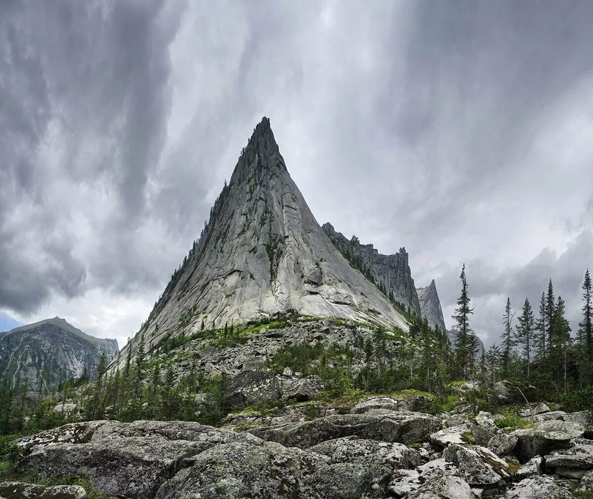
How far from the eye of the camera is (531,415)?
2277 centimetres

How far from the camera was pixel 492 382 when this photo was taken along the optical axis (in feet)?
117

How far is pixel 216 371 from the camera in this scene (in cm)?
7281

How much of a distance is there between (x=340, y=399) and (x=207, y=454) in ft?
112

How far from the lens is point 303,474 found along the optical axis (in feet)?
37.2

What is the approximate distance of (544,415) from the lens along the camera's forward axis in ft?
72.8

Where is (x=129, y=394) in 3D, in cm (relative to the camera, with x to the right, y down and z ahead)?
(-3127, 2724, 6191)

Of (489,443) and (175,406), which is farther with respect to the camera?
(175,406)

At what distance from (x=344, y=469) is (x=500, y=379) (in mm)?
35799

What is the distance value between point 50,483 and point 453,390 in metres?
47.7

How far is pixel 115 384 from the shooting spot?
64875 mm

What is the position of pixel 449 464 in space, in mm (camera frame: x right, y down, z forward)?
(5206, 7294, 11203)

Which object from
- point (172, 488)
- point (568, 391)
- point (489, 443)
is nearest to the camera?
point (172, 488)

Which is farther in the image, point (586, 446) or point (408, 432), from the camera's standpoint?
point (408, 432)

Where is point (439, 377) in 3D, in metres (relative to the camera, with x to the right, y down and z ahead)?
(20.55, 18.38, 47.59)

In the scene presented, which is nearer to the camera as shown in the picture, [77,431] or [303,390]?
[77,431]

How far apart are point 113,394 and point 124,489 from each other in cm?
6244

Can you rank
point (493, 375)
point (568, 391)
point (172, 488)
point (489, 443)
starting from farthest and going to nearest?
1. point (493, 375)
2. point (568, 391)
3. point (489, 443)
4. point (172, 488)

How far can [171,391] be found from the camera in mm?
45156

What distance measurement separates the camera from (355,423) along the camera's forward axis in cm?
1642

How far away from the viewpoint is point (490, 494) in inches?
388

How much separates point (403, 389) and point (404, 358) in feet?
93.2

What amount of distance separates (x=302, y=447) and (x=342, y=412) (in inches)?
510
